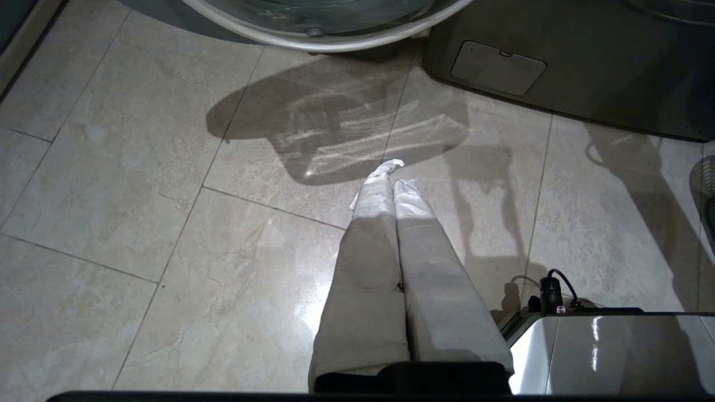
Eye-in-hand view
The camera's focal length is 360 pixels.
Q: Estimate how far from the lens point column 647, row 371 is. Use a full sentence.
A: Point column 647, row 371 has a depth from the camera of 45.6 centimetres.
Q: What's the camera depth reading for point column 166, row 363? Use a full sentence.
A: Point column 166, row 363 is at a depth of 66.8 centimetres.
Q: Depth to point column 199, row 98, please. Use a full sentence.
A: Point column 199, row 98 appears at a camera distance of 81.2 centimetres.
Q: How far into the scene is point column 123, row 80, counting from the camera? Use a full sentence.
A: The range from the camera to point column 123, row 80 is 81.9 centimetres.
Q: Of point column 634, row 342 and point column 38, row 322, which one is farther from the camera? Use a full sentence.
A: Seen from the camera, of point column 38, row 322 and point column 634, row 342 the further one is point column 38, row 322.
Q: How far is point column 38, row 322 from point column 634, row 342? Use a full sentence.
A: The segment joining point column 38, row 322 and point column 634, row 342 has a length of 98.9 centimetres.
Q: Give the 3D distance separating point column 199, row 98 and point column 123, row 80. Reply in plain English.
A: Straight-line distance, point column 199, row 98 to point column 123, row 80: 18.3 centimetres.
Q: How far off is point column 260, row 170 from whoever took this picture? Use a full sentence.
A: From where the picture was taken, point column 260, row 170 is about 77.2 centimetres away.
